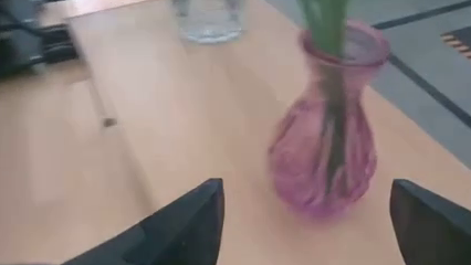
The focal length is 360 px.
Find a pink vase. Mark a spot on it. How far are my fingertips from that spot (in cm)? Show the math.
Where the fingertips would meet: at (309, 199), depth ≈ 10.9 cm
Pink vase: at (322, 150), depth ≈ 18.4 cm
Ahead = object depth - fingertip depth = 18.4 - 10.9 = 7.5 cm
Right of the fingertips ≈ 1.4 cm
Down from the fingertips ≈ -1.2 cm
Distance = sqrt(ahead^2 + right^2 + down^2) = sqrt(7.5^2 + 1.4^2 + (-1.2)^2) = 7.7 cm
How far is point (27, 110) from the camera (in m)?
0.464
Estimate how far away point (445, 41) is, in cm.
224.0
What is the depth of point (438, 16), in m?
2.459
